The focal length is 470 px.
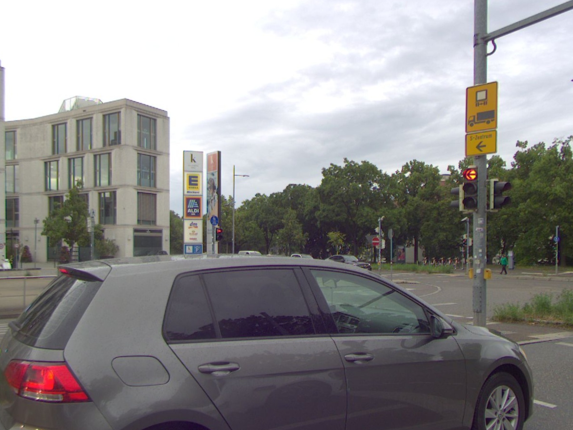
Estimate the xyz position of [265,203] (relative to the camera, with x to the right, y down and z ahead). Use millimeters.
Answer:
(-3456, -1777, 74141)

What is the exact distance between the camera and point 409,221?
216 feet

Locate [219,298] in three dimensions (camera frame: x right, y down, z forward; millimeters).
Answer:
(-510, 606, 3517)

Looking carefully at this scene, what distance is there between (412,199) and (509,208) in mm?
12650

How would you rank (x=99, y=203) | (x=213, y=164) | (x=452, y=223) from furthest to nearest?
(x=452, y=223) > (x=99, y=203) > (x=213, y=164)

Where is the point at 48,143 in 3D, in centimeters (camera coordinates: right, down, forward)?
(-2742, -789, 5274)

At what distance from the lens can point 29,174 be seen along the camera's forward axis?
2123 inches

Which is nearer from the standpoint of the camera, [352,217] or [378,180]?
[378,180]

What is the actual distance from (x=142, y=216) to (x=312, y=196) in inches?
1029

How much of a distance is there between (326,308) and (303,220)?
214ft

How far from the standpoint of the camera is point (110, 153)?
48.1 m

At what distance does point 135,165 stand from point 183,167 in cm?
1239

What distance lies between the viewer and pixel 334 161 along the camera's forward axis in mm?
64739

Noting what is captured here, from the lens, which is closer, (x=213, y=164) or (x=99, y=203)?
(x=213, y=164)

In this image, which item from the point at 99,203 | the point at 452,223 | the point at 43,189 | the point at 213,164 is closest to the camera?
the point at 213,164

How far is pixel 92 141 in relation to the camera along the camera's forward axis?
49451 mm

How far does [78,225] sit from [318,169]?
48124 millimetres

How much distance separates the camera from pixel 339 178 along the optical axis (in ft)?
204

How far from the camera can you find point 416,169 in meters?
73.0

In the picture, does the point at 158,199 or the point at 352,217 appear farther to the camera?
the point at 352,217

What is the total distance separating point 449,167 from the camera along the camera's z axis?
69.6 metres

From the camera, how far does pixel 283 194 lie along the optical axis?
73.4 metres

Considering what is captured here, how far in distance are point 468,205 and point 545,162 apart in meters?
15.9
